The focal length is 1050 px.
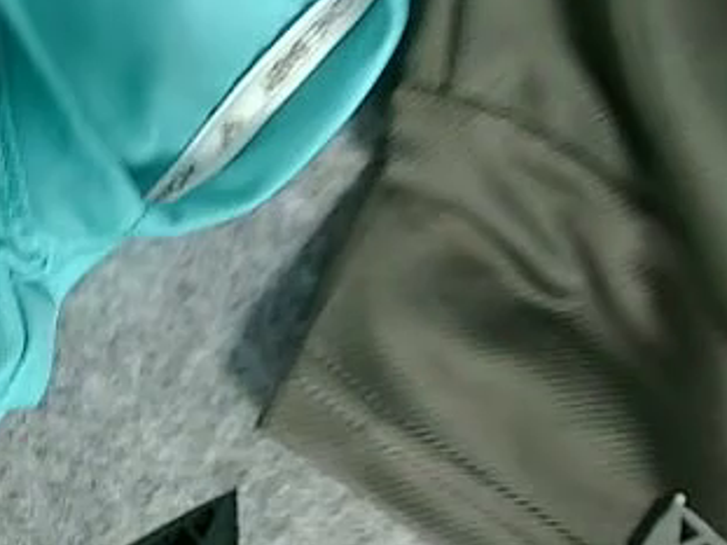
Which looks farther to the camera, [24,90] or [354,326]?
[354,326]

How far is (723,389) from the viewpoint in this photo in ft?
0.686

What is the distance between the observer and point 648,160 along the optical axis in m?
0.213

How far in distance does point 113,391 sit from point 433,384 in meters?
0.067

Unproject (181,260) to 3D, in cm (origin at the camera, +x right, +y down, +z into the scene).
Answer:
(-3.8, -0.3, 21.8)

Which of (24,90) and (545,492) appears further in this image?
(545,492)

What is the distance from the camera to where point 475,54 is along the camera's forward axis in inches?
8.50

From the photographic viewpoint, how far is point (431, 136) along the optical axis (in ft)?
0.723

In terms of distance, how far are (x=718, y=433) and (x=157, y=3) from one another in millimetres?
138

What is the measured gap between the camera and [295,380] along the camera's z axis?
218 millimetres

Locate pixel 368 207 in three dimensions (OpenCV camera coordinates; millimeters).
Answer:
(1, -13, 221)

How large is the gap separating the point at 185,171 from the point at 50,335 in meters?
0.044

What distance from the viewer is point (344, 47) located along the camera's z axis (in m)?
0.216

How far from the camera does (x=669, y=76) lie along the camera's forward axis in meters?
0.206

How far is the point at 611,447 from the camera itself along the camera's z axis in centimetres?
22.1

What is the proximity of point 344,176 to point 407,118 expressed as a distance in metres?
0.017

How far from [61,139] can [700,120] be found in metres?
0.119

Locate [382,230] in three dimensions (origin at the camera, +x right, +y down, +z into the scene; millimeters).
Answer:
(4, -9, 221)

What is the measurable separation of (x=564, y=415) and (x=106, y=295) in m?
0.099

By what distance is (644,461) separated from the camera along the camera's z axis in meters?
0.218
